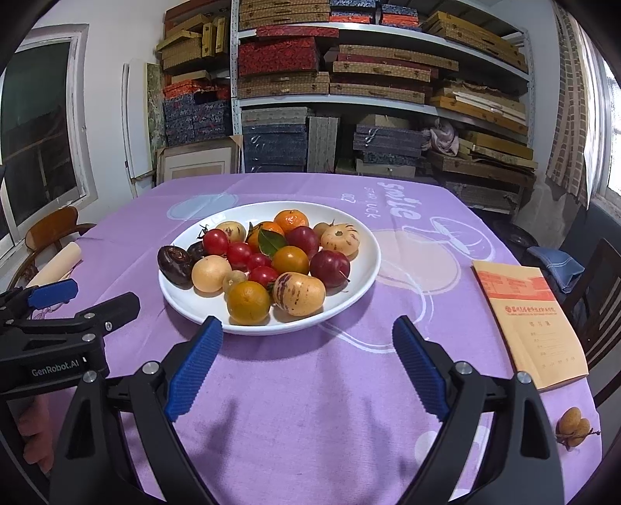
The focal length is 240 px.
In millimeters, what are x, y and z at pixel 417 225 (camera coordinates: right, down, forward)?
(204, -56, 402)

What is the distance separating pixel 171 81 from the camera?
47.44 inches

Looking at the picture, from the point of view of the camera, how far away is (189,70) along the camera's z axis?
121.8 centimetres

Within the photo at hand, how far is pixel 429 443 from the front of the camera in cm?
11.6

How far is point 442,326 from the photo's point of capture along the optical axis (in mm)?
210

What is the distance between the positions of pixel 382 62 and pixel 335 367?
4.804 feet

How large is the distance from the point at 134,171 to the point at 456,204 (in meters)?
1.75

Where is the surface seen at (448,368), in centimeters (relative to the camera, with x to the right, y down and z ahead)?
(5.0, 4.0, 6.7)

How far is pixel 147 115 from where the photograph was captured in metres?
1.16

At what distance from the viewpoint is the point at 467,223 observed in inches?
16.57

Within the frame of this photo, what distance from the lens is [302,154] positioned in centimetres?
132.8

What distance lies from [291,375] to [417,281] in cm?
19.0

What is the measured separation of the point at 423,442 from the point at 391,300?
6.15 inches

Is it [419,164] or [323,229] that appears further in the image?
[419,164]

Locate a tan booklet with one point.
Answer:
(532, 323)

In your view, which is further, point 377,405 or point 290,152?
point 290,152

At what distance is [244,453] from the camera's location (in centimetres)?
11.8

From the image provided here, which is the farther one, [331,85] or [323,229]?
[331,85]
